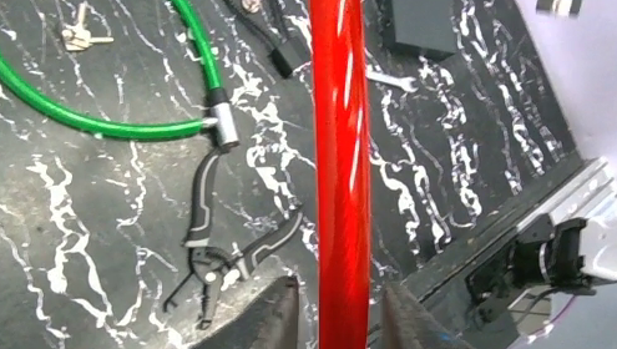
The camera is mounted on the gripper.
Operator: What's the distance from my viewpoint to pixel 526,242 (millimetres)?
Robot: 704 mm
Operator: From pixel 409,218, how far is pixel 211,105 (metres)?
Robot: 0.272 m
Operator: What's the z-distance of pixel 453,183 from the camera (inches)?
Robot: 27.6 in
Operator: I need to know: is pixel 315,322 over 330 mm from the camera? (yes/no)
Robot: yes
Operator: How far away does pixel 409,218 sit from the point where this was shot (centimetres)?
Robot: 65.3 cm
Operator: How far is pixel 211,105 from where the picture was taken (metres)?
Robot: 0.543 m
